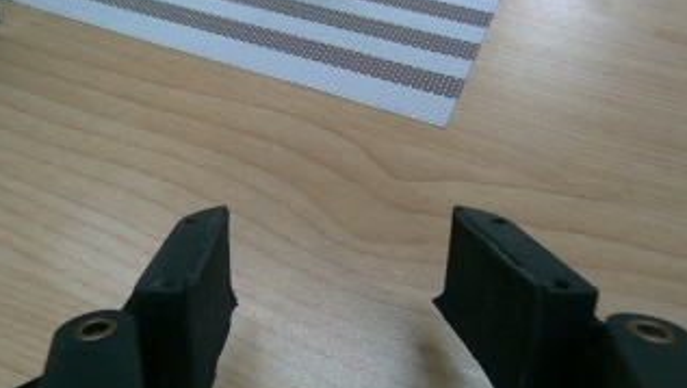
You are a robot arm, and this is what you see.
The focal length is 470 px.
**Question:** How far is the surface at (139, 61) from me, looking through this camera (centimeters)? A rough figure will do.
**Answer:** About 18 centimeters from the camera.

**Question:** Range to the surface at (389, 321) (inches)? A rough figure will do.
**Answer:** Estimated at 5 inches.

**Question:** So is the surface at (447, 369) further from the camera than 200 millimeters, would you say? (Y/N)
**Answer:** N

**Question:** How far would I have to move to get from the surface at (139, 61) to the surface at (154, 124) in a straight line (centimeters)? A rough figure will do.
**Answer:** Roughly 4 centimeters in a straight line.

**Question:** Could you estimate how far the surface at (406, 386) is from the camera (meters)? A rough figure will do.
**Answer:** It's 0.11 meters away.

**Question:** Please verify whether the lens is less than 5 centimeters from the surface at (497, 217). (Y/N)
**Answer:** N

